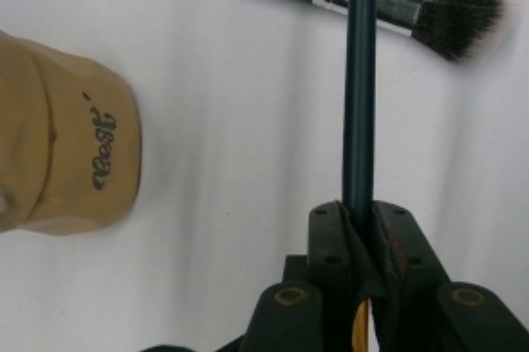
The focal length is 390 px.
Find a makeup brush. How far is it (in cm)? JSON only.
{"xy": [457, 26], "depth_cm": 15.5}
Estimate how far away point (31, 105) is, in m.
0.131
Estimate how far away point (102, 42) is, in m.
0.193
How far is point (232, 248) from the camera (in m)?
0.197
